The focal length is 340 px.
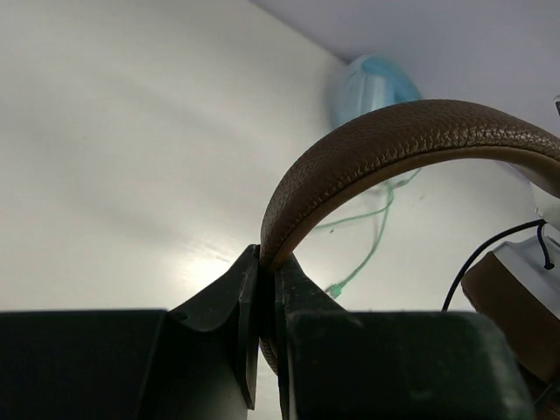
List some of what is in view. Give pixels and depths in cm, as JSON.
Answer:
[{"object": "brown headband", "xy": [367, 153], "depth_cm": 9.7}]

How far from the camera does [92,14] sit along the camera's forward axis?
0.403 m

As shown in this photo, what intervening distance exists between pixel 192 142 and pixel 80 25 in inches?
7.13

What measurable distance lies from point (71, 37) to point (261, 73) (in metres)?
0.238

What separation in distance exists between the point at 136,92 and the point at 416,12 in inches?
16.53

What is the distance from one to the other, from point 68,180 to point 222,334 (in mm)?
347

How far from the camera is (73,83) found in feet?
1.203

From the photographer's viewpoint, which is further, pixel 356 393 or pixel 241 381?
pixel 241 381

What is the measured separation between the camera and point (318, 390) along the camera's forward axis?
30 mm

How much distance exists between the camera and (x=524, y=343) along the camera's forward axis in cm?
14.7

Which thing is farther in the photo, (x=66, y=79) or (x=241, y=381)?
(x=66, y=79)

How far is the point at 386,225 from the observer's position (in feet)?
1.720

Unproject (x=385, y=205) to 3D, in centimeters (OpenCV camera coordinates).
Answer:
(16.2, -1.5, 53.8)

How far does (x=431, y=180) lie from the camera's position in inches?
24.22

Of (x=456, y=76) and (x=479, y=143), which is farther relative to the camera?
(x=456, y=76)

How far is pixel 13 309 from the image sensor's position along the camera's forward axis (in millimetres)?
285

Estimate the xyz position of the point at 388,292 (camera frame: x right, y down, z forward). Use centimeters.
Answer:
(15.0, 11.0, 48.4)

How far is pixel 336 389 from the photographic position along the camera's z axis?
3.0 centimetres
